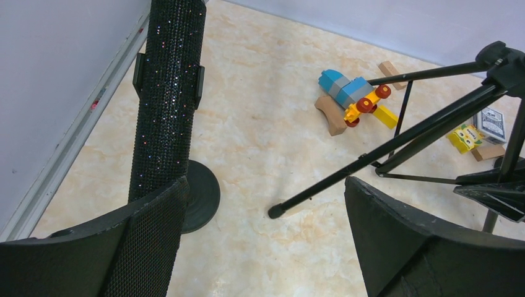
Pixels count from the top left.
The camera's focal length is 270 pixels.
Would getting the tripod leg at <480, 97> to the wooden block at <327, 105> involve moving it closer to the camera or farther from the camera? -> farther
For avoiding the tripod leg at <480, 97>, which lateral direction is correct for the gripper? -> left
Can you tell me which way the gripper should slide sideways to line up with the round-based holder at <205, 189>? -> left
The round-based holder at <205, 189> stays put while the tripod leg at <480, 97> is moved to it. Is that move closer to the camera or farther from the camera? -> farther
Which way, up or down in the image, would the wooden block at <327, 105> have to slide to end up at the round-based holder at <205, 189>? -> down
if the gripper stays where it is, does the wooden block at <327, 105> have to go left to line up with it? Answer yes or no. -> yes
